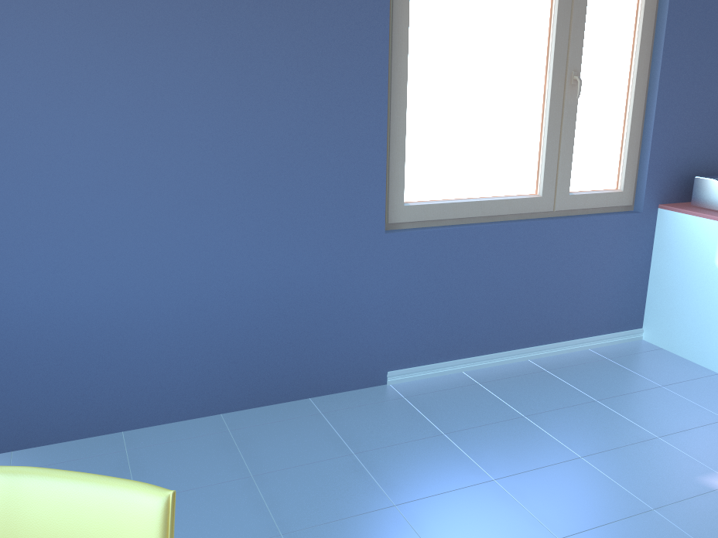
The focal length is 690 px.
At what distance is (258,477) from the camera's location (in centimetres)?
242

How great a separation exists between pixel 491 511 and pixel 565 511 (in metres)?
0.24

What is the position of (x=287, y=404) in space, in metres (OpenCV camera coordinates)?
(-0.31, 0.58, 2.96)

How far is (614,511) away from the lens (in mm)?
2231

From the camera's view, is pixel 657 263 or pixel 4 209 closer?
pixel 4 209

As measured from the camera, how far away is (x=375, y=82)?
9.10 feet

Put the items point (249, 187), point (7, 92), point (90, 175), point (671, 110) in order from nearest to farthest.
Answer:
point (7, 92) → point (90, 175) → point (249, 187) → point (671, 110)

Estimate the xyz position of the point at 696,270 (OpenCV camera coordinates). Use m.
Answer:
(1.68, 0.01, 3.37)

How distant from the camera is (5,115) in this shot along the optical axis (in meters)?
2.29

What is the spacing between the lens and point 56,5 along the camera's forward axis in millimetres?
2272

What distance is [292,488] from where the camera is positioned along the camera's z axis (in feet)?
7.70

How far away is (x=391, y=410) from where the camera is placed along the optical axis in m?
2.91

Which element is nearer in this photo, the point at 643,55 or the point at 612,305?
the point at 643,55

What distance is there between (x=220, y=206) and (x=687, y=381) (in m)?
2.30

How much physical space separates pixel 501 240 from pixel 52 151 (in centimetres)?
193

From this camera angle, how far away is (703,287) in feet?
11.0

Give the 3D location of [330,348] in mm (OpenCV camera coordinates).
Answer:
(-123, 347, 2998)

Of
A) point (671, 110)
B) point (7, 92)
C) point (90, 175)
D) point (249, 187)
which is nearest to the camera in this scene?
point (7, 92)

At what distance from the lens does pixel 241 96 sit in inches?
101

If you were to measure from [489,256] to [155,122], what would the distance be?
62.9 inches

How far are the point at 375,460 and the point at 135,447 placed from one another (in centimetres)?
91

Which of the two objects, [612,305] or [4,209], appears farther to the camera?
[612,305]

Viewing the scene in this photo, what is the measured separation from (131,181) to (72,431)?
0.99m
